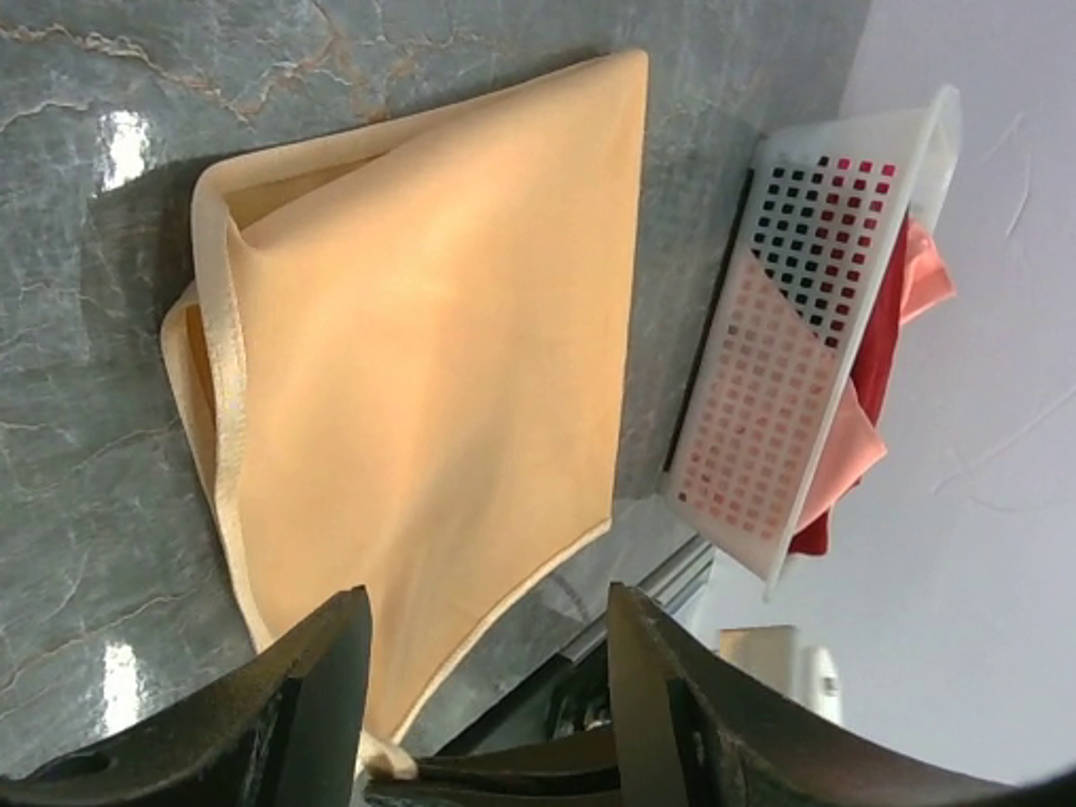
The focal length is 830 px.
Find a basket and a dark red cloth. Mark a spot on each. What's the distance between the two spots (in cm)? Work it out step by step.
Basket: pixel (837, 185), depth ≈ 50.8 cm
Dark red cloth: pixel (871, 371), depth ≈ 62.4 cm
Offset across the image ≈ 12.2 cm
Depth offset = 62.4 − 50.8 = 11.6 cm
Total distance = √(offset across the image² + depth offset²) = √(12.2² + 11.6²) = 16.8 cm
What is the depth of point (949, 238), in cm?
72.5
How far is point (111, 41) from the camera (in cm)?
16.5
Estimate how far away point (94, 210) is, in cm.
17.5
